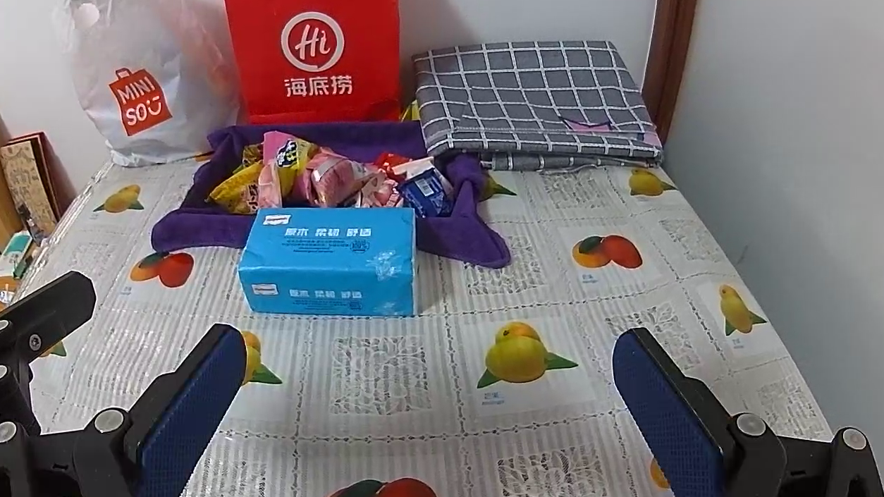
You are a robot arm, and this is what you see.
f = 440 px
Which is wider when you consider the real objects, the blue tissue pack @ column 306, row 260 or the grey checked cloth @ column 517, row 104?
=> The grey checked cloth
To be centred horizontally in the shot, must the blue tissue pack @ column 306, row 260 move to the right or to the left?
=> Right
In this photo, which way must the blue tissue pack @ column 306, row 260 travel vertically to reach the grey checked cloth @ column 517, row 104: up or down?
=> Up
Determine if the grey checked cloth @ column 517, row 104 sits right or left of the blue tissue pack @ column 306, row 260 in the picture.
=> Right
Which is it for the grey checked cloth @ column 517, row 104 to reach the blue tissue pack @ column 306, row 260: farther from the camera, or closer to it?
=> Closer
